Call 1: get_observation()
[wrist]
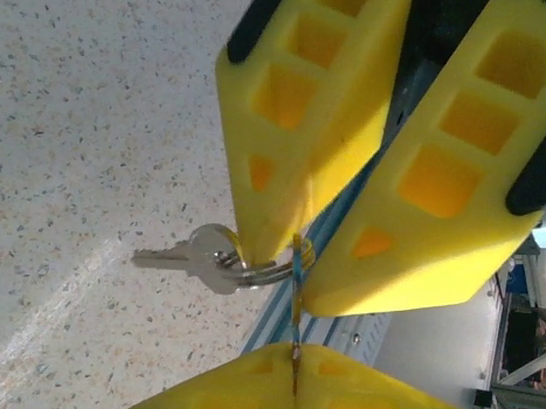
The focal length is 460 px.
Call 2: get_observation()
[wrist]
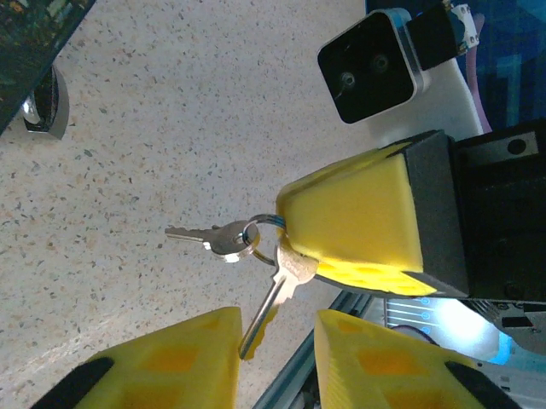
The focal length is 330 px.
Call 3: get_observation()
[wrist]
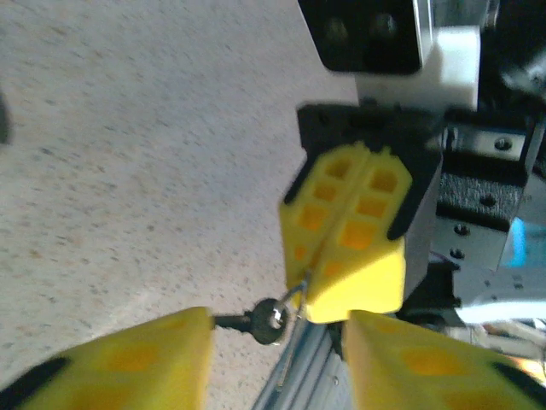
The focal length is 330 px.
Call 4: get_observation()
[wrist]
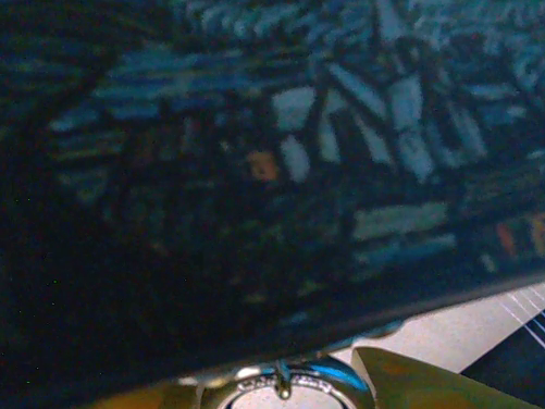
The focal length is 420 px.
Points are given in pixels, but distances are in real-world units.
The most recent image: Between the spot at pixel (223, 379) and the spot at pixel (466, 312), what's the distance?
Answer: around 539 millimetres
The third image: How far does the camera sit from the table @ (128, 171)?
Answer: around 207 millimetres
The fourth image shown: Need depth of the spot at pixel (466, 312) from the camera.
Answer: around 534 millimetres
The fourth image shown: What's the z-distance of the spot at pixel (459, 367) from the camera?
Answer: around 703 millimetres
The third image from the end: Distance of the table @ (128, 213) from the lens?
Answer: around 201 millimetres
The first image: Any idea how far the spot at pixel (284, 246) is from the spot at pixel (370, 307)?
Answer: around 23 millimetres
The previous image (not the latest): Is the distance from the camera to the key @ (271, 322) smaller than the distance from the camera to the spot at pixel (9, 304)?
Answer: yep
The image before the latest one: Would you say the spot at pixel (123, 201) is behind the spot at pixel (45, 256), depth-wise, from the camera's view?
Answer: yep
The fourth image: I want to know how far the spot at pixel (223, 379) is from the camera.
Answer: around 72 millimetres
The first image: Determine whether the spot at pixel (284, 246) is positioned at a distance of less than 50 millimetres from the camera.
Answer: nope
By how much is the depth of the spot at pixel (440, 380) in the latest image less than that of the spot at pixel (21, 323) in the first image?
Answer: 124 millimetres
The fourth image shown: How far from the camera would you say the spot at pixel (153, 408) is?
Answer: around 64 millimetres
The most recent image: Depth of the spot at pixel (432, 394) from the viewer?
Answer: around 65 millimetres
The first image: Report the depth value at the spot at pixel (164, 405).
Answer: around 67 millimetres
